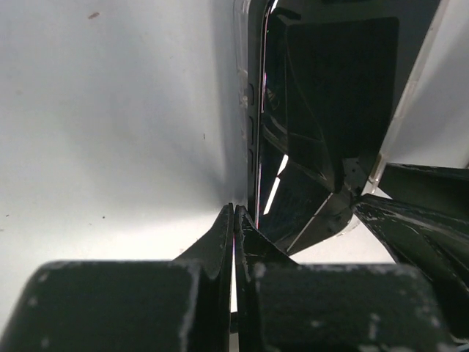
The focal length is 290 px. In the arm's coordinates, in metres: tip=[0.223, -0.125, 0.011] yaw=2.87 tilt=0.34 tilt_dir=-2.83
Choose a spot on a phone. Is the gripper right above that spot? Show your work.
Phone: at (327, 67)
Where the gripper would land: (230, 204)
Error right in the image ≈ 0.041 m
Error up in the image ≈ 0.070 m
Image right, in the arm's axes = (cos(yaw), sin(yaw)) = (cos(2.87), sin(2.87)) = (-0.963, 0.268)
Image up, in the arm's axes = (-sin(yaw), cos(yaw)) = (-0.268, -0.963)
Move = error right × image right + error up × image up = 0.041 × (-0.963, 0.268) + 0.070 × (-0.268, -0.963) = (-0.058, -0.056) m
Goal = tip + move = (0.223, -0.125) + (-0.058, -0.056) = (0.165, -0.181) m
Length of the move = √((-0.058)² + (-0.056)²) = 0.081 m
Lined up (within 0.02 m)? 0.081 ≥ 0.02, so no
